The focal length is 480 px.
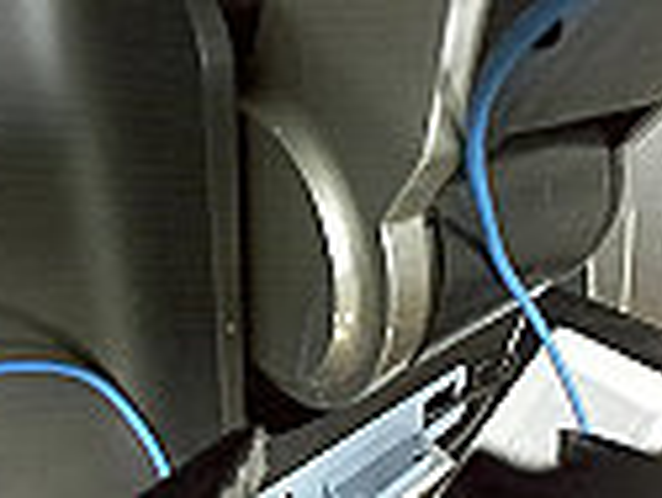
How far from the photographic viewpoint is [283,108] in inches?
5.54

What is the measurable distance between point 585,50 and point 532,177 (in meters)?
0.06

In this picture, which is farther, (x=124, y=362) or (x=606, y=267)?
(x=606, y=267)

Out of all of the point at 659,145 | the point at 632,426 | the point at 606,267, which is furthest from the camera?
the point at 606,267

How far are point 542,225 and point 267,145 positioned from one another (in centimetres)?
10.5

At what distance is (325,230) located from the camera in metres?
0.13

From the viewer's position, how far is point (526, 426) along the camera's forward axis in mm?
752

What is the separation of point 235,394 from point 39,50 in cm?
13.6

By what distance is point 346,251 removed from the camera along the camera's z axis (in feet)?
0.43

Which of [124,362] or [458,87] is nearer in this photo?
[458,87]

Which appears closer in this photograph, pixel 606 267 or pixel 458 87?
pixel 458 87

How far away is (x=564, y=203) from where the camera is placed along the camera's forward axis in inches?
7.27

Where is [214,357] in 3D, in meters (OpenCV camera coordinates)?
(-0.044, 0.041, 0.178)

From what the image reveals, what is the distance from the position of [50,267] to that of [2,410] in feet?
0.17

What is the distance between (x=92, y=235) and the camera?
0.16 meters

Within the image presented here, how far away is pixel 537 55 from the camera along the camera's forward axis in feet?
0.34

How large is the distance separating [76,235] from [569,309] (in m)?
0.83

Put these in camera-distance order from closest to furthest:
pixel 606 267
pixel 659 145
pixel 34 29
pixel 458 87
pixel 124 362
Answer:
pixel 458 87
pixel 34 29
pixel 124 362
pixel 659 145
pixel 606 267

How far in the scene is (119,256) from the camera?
0.17 metres

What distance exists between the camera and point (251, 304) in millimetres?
176

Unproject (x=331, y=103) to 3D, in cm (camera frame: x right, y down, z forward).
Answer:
(0.0, -3.9, 12.9)

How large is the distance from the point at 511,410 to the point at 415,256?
0.74m

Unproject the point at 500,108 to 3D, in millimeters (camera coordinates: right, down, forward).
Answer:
(39, -33, 112)
